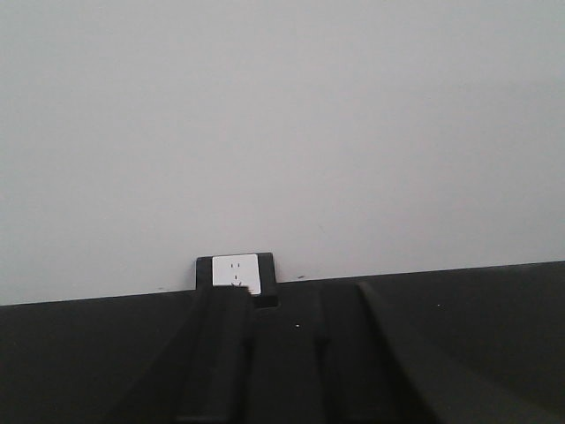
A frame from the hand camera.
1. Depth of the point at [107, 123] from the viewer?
About 29.2 in.
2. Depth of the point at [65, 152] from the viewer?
About 29.4 in.
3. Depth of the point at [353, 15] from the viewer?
About 29.1 in.
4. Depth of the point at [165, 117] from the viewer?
About 29.5 in.
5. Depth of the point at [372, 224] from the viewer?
About 33.7 in.
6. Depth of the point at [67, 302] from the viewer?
About 32.3 in.
